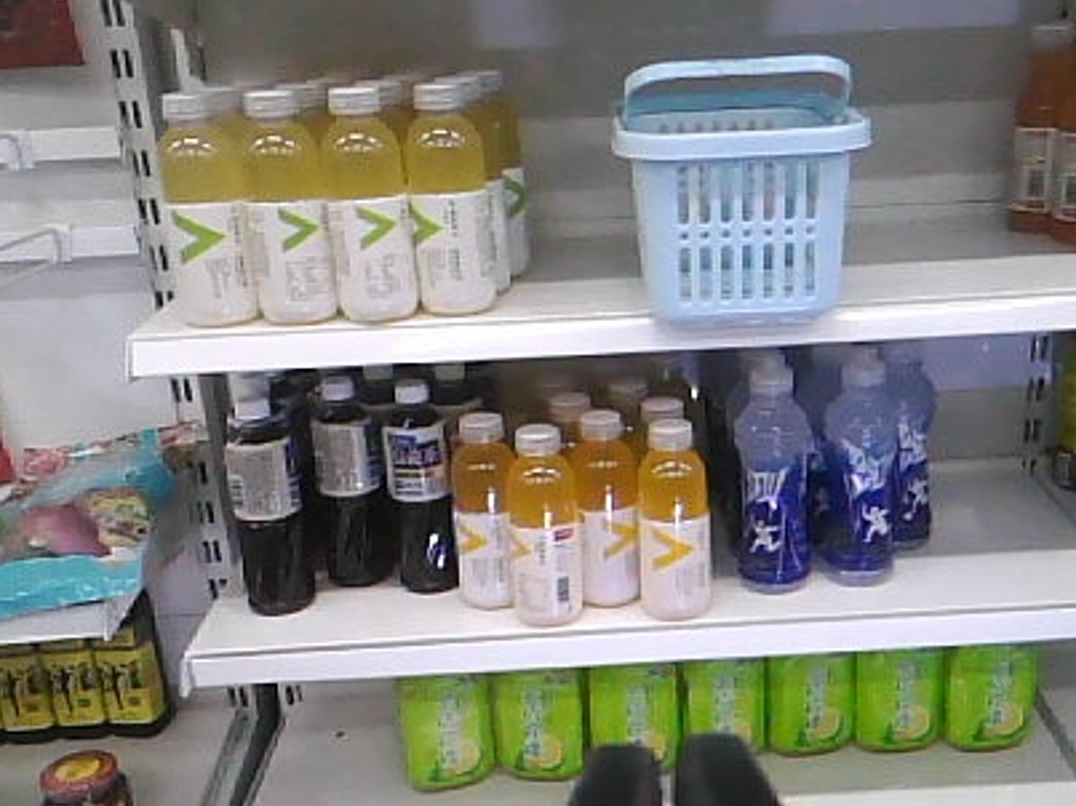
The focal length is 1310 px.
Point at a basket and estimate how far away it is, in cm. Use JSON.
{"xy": [740, 142], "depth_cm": 98.3}
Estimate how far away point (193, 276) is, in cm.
108.6
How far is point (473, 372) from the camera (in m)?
1.291
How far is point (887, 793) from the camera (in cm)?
140.6
